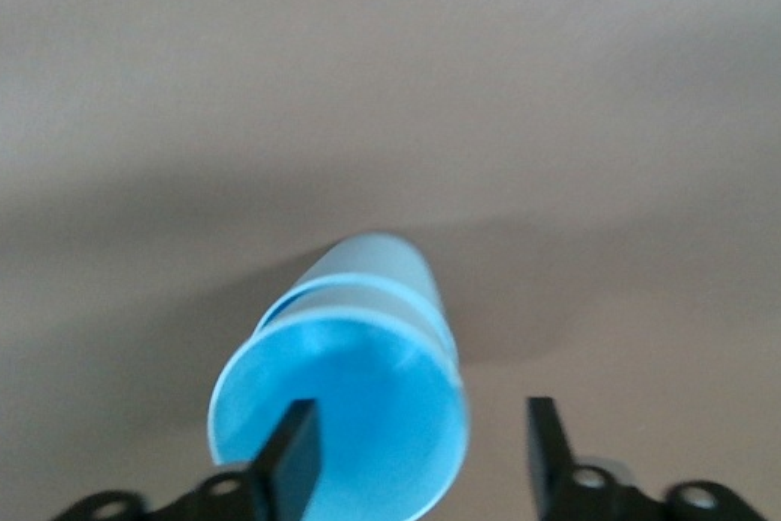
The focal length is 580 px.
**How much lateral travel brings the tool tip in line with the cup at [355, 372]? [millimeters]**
32 millimeters to the left

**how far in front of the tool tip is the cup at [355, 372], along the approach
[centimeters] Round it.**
7 centimeters

